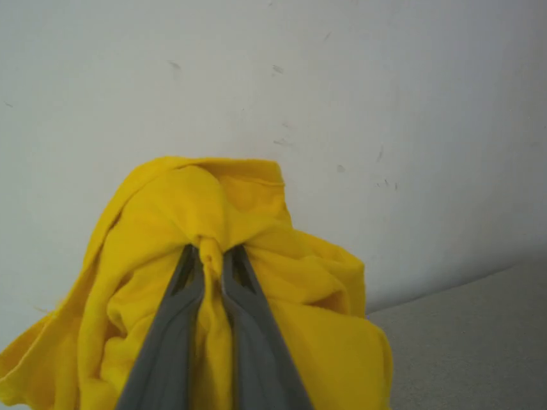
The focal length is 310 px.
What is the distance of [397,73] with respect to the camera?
1.345ft

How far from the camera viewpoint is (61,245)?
43.1 centimetres

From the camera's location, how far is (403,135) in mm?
459

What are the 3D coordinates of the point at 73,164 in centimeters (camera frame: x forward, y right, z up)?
(38.0, -26.1, 5.3)

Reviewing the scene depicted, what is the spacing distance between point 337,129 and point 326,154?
0.036 meters

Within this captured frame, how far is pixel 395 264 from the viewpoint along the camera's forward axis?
600mm

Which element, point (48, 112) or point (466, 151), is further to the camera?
point (466, 151)

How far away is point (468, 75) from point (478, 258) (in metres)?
0.352

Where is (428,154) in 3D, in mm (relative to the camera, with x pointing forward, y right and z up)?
(484, 217, 72)

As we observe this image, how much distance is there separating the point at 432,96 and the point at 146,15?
362 mm

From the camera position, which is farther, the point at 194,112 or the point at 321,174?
the point at 321,174

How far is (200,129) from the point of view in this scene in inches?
15.50

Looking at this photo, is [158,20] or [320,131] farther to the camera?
[320,131]

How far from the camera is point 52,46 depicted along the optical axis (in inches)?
12.06

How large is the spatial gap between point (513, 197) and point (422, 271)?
0.188 metres

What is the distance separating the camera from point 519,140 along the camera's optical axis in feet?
1.643

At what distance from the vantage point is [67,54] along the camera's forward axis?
315mm
